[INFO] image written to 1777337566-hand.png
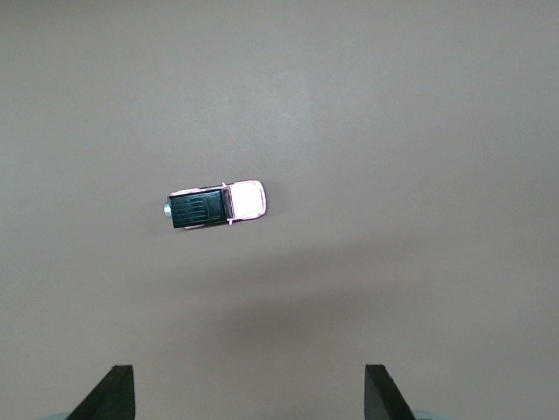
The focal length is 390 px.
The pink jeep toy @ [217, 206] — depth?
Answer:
19.7 in.
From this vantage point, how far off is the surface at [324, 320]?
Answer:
22.0 in.
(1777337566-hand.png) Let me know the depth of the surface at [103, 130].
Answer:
21.1 in.
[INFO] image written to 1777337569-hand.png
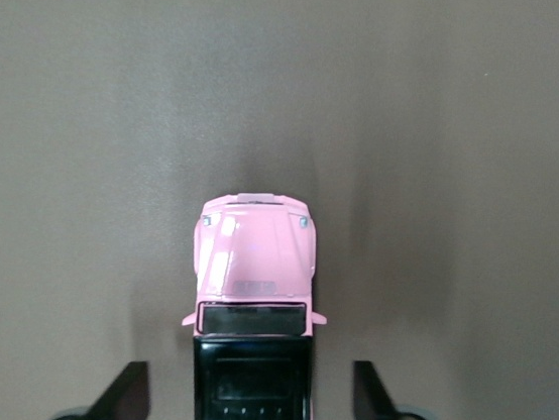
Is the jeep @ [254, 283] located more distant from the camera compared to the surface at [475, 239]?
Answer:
No.
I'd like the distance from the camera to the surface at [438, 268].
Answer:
7.4 in.
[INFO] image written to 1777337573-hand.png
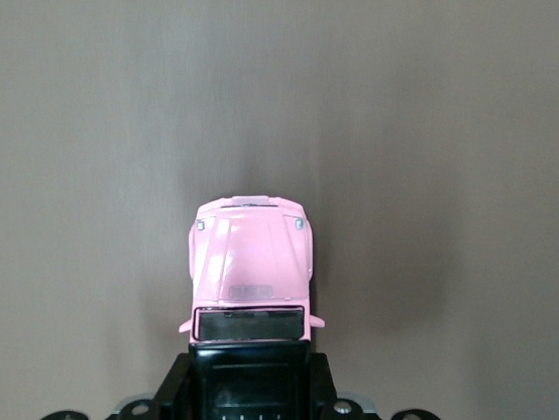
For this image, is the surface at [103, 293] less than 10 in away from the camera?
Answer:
Yes.
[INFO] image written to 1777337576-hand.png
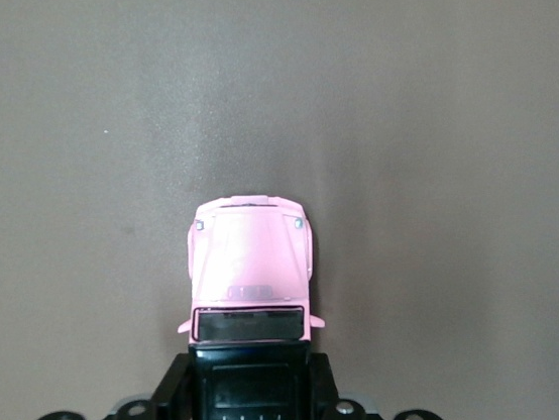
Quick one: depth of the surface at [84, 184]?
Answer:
7.1 in.
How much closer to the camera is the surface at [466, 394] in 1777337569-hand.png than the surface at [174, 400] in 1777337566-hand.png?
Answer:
14.9 in.
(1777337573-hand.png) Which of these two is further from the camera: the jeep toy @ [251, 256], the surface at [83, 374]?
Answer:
The surface at [83, 374].
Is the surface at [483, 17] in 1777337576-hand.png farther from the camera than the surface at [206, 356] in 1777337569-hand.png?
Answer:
Yes.
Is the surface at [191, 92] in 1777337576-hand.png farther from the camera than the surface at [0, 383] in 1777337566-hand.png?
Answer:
No.
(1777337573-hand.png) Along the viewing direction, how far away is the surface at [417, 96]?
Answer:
7.1 in.
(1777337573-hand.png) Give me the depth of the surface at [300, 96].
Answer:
7.0 in.
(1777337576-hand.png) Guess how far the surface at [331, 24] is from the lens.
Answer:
7.0 in.
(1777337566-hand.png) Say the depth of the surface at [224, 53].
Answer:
20.7 in.
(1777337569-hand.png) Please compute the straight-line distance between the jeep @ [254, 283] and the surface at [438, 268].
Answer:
3.7 in.
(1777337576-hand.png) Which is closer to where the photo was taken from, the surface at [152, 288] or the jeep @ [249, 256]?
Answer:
The jeep @ [249, 256].
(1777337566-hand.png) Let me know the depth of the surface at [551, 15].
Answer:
20.5 in.
